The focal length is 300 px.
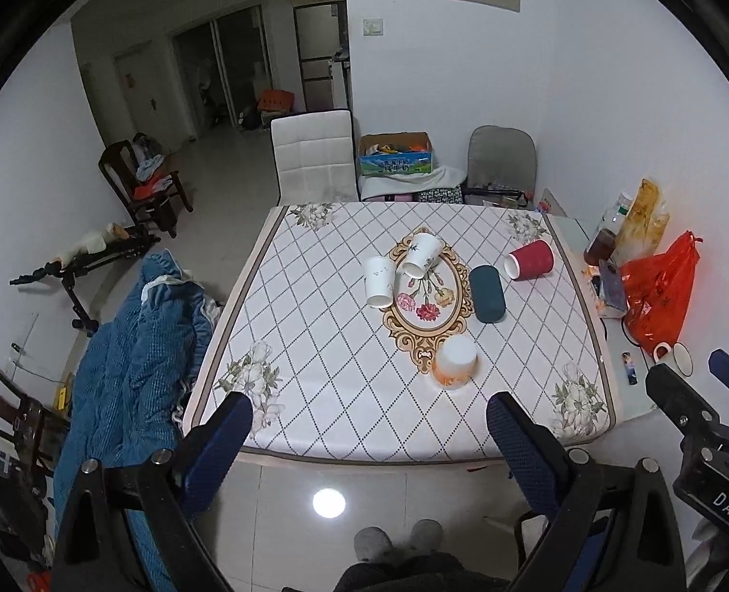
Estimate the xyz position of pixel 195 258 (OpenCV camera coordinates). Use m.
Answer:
(-1.208, -0.280, 1.855)

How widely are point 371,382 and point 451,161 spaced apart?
137.0 centimetres

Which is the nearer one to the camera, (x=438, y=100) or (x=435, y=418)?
(x=435, y=418)

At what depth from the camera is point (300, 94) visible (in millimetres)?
3241

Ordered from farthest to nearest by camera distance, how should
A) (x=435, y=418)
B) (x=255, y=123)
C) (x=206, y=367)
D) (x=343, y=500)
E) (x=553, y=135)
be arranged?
(x=255, y=123) → (x=553, y=135) → (x=343, y=500) → (x=206, y=367) → (x=435, y=418)

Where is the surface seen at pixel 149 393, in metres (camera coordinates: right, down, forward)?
(-0.742, 0.326, 0.772)

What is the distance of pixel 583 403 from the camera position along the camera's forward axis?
0.443 metres

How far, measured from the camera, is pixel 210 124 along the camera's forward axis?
12.778ft

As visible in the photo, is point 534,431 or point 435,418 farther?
point 435,418

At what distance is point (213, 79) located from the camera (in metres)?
3.278

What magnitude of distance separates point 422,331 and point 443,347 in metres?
0.120

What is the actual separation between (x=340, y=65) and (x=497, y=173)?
1874mm

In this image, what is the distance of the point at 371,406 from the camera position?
48.4 centimetres

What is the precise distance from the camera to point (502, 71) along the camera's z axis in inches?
39.25

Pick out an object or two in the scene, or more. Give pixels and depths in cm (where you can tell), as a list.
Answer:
- red plastic bag (661, 289)
- blue quilt (129, 366): 80.5 cm
- red ribbed paper cup (530, 259): 60.4 cm
- leaf drawing (526, 225): 78.7 cm
- white padded chair (313, 155): 132.0 cm
- plain white paper cup (379, 280): 58.9 cm

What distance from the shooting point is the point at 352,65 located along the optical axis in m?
1.084

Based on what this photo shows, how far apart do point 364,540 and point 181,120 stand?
5268 mm

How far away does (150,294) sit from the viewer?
2.876 ft
